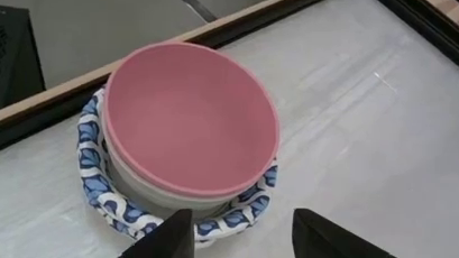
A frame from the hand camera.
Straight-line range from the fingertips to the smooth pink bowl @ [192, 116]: 24 cm.
